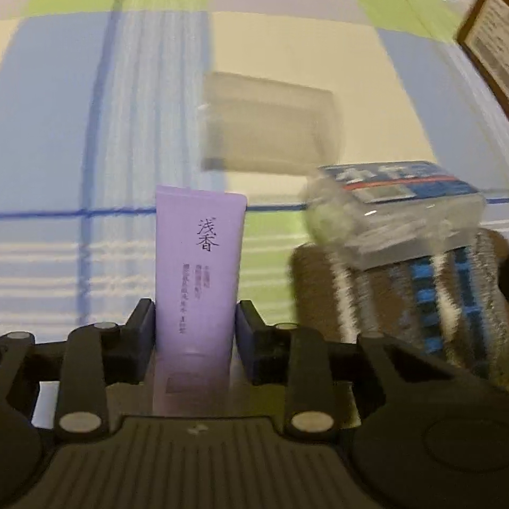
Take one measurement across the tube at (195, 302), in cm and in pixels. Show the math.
Physical size ≈ 2.8 cm
Edges: (155, 300), (235, 304)
Size in pixels = sqrt((235 - 155)^2 + (304 - 300)^2) = 80 px
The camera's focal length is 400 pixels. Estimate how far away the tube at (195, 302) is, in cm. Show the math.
Depth = focal length * physical size / size in pixels = 400 * 2.8 / 80 = 14.0 cm
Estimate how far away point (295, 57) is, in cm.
26.2
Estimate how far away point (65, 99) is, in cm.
22.4
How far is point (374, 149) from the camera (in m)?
0.229
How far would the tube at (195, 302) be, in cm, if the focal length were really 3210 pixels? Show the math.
Depth = focal length * physical size / size in pixels = 3210 * 2.8 / 80 = 112.3 cm
